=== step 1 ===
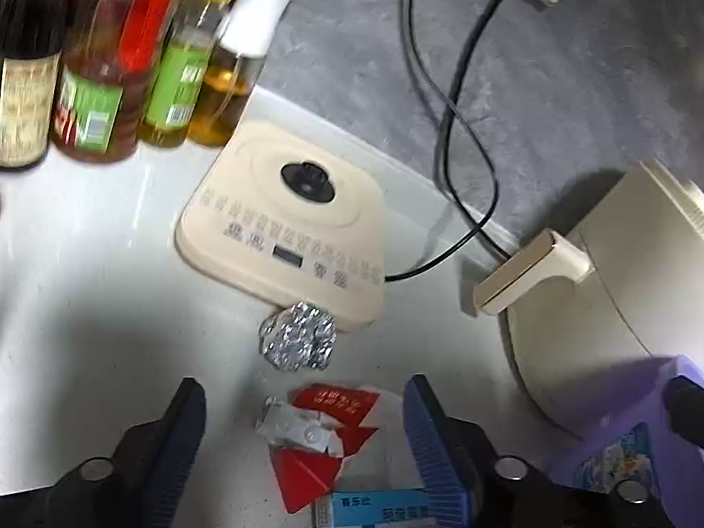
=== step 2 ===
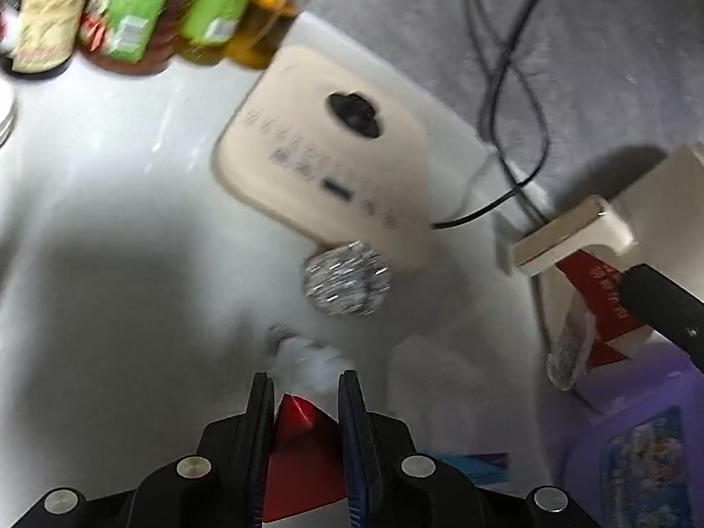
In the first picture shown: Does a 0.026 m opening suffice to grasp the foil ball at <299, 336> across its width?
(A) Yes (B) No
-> B
